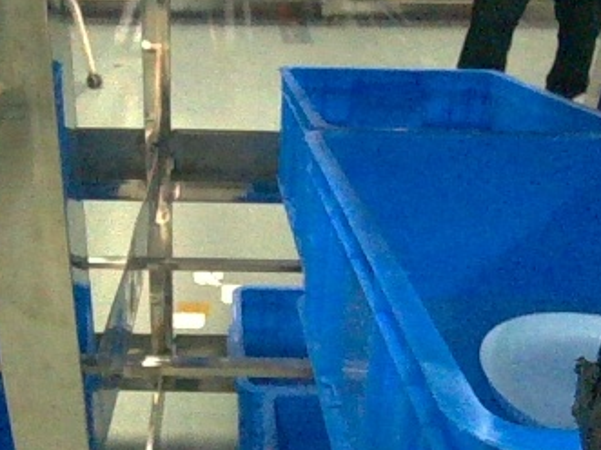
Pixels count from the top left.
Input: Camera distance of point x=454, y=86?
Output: approximately 112.1 centimeters
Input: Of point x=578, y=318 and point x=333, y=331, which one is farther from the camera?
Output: point x=578, y=318
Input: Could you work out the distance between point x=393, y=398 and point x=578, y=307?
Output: approximately 44.5 centimeters
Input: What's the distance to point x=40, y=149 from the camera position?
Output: approximately 27.6 centimeters
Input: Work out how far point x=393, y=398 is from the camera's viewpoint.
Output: approximately 34.2 centimeters
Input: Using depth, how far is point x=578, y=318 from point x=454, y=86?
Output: approximately 54.9 centimeters
